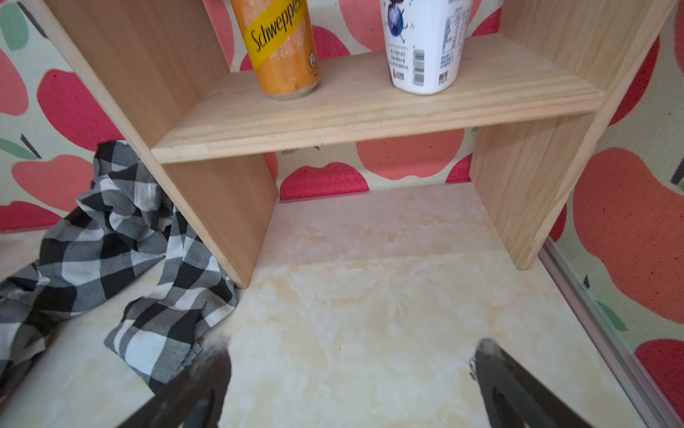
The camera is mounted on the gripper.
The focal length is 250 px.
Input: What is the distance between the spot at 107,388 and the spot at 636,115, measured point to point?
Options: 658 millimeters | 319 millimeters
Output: 658 millimeters
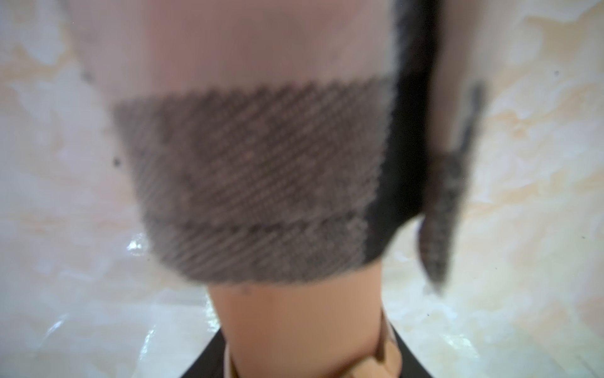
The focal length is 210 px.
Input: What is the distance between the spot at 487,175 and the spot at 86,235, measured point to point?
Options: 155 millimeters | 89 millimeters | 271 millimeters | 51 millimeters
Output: 155 millimeters
